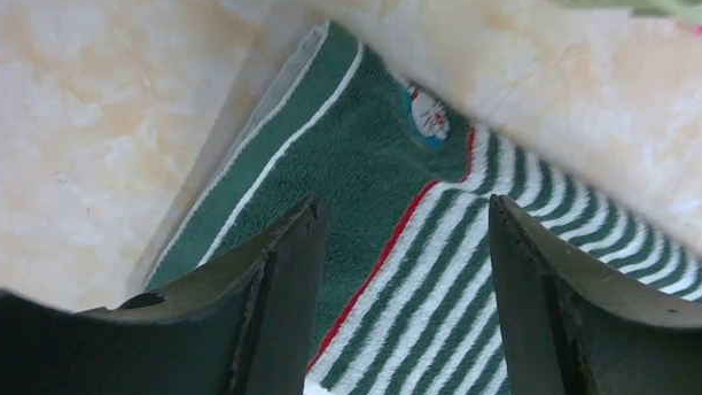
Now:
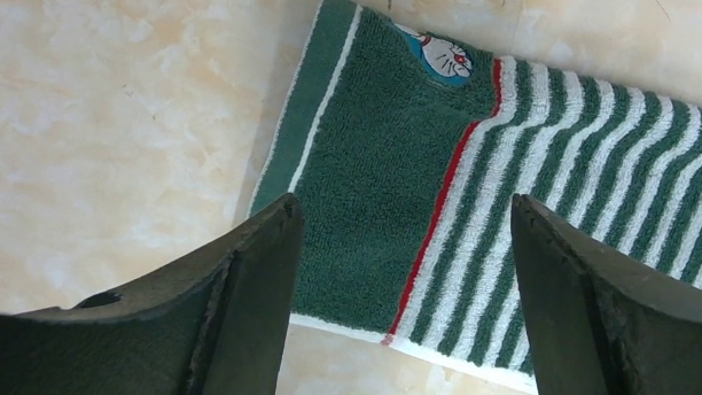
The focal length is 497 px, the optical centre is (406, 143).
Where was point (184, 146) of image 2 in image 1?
[120, 244]
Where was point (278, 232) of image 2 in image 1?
on the gripper
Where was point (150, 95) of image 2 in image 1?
[88, 186]
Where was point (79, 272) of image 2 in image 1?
out of view
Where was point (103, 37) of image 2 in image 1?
[40, 115]
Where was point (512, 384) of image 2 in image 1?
out of view
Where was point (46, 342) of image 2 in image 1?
on the gripper
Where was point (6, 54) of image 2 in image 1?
out of view
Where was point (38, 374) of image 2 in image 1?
on the gripper
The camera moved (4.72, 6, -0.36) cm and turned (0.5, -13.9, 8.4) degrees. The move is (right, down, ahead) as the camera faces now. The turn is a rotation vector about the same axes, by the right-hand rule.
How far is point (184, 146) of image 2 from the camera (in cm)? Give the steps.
Same point in image 1: (120, 244)
Lens distortion: small
Corrected for the turn = (120, 244) rotated by (-0.5, 13.9, -8.4) degrees = (278, 267)
Shift in y = 267 - 146 = 121 px
Pixels from centre = 267 - 143 = 124 px
Depth = (focal length * move down - pixels from centre * move ahead) / shift = (497 * 6 - 124 * (-0.36)) / 121 = (2982 - (-44.64)) / 121 = 3026.64 / 121 = 25.0 cm
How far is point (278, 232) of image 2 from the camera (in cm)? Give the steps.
Same point in image 1: it moves with the camera, so can't triangulate
Depth ≈ 12.1 cm
